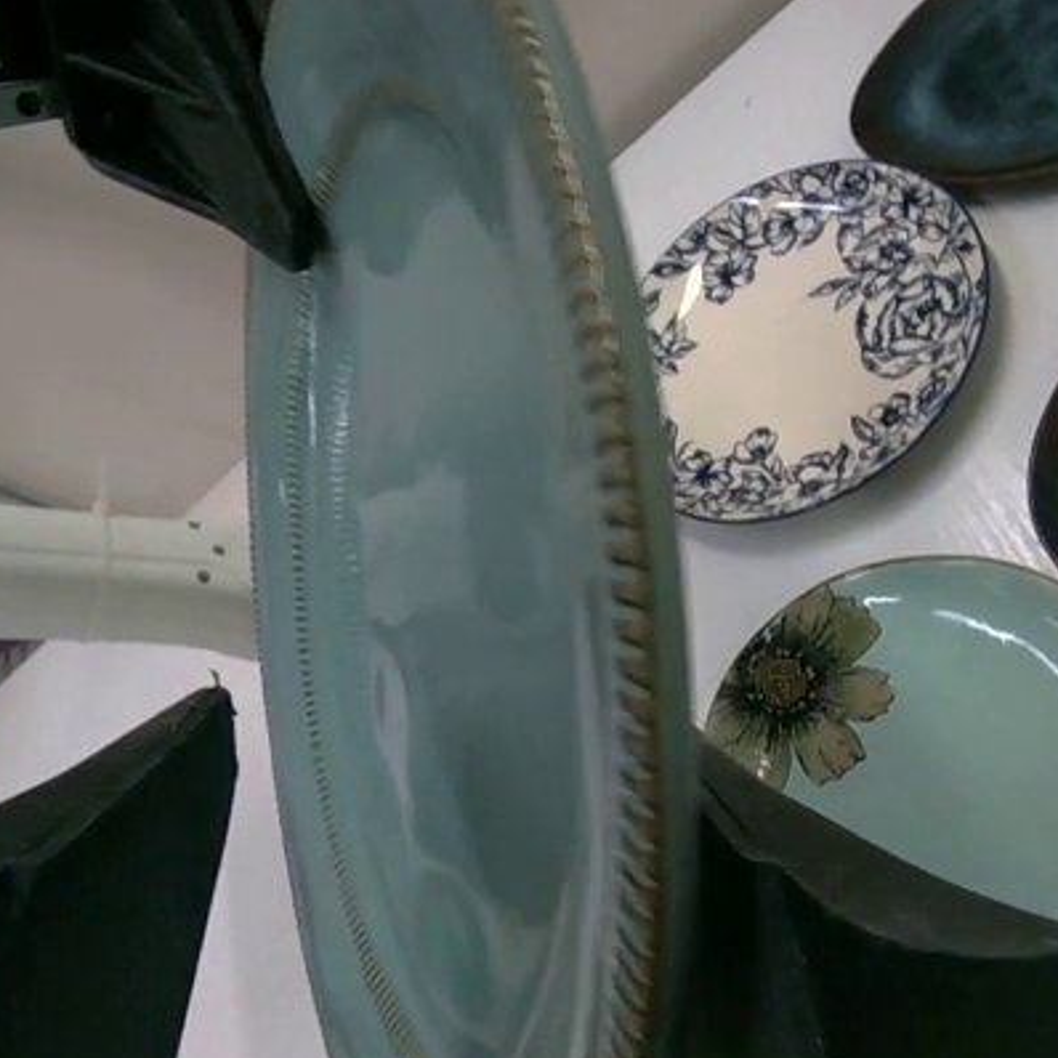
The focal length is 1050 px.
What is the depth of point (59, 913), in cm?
8.4
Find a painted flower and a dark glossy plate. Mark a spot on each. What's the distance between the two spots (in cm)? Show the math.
Painted flower: pixel (793, 692), depth ≈ 49.7 cm
Dark glossy plate: pixel (1046, 51), depth ≈ 52.6 cm
Offset across the image ≈ 35.2 cm
Depth offset = 52.6 − 49.7 = 2.9 cm
Total distance = √(offset across the image² + depth offset²) = √(35.2² + 2.9²) = 35.3 cm
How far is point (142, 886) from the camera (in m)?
0.104
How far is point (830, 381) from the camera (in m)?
0.544
